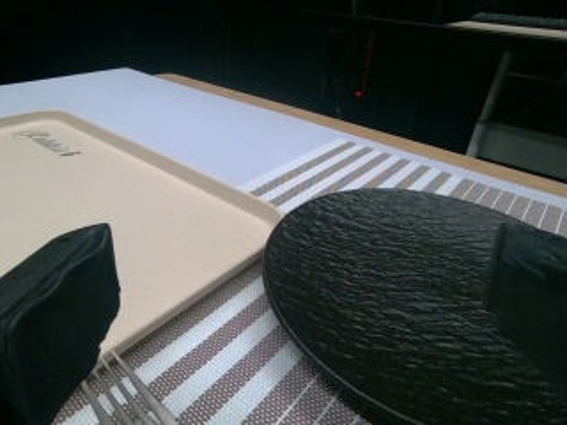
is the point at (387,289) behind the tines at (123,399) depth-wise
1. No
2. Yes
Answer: 2
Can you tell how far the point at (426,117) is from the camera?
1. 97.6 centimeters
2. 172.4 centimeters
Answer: 2
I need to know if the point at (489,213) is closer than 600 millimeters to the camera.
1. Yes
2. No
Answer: 1
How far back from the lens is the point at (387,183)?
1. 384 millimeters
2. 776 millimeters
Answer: 1
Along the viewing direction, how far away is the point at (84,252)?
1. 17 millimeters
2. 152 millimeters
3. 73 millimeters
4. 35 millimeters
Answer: 3
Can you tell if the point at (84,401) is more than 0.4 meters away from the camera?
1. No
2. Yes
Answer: 1
